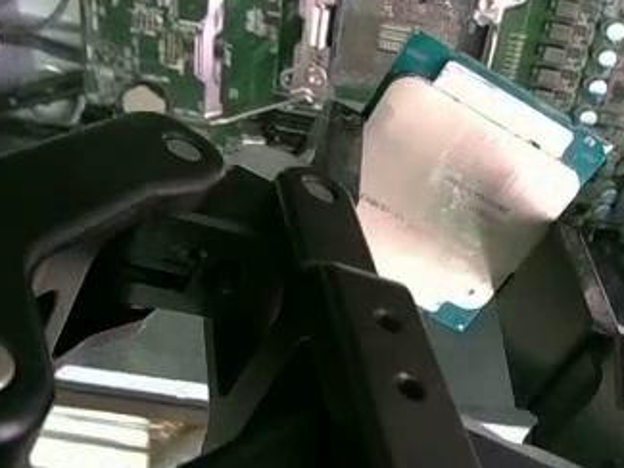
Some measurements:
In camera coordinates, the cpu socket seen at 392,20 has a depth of 13 in.
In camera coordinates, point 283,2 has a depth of 13 in.
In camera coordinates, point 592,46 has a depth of 13 in.
